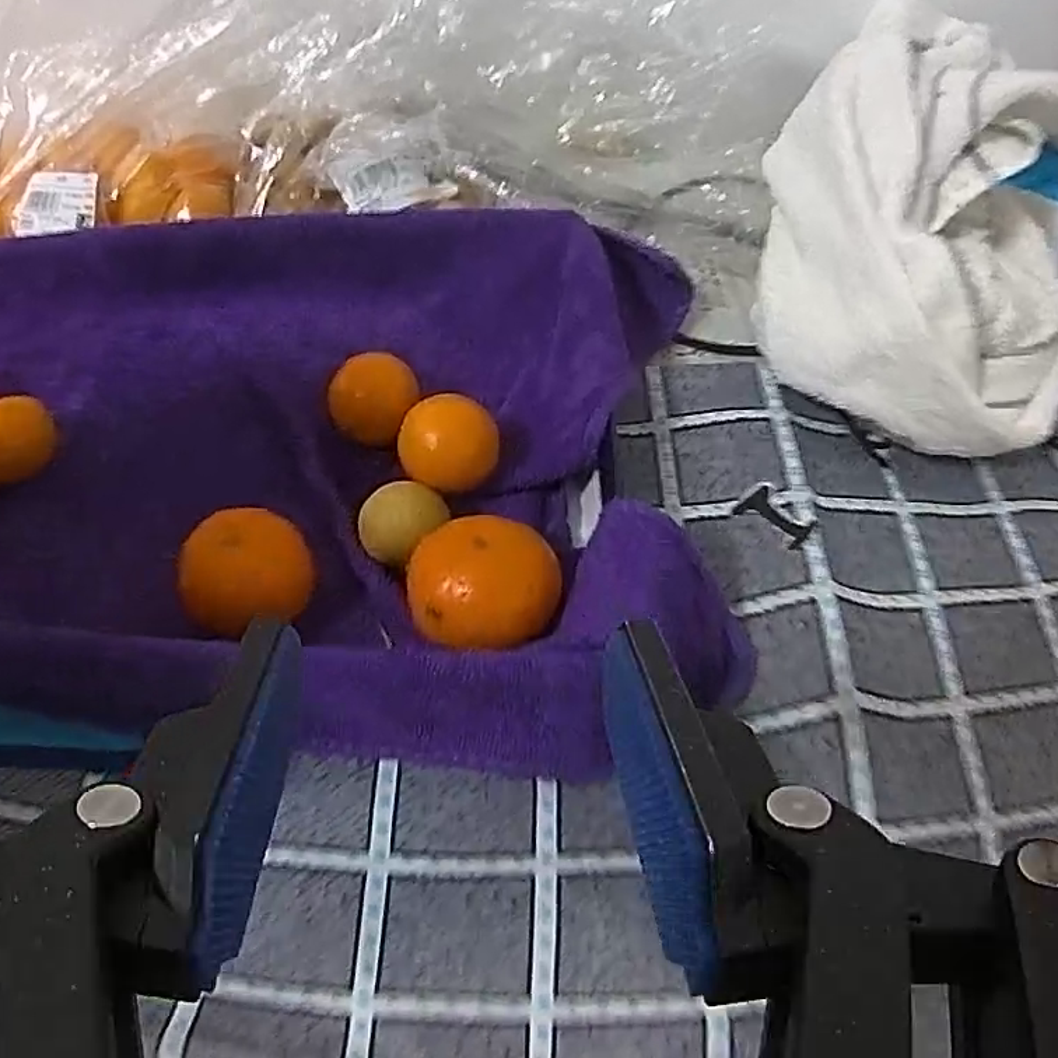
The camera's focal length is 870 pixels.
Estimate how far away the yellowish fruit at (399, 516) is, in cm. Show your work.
Physical span ≈ 2.7 cm
Opposite edges: (365, 552), (428, 487)
Apparent span = √((428 - 365)² + (552 - 487)²) = 91 px
Distance = focal length × physical span / apparent span = 870 × 2.7 / 91 = 25.8 cm
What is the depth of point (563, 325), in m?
0.313
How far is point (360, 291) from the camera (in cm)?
35.7
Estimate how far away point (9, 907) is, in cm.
5.9
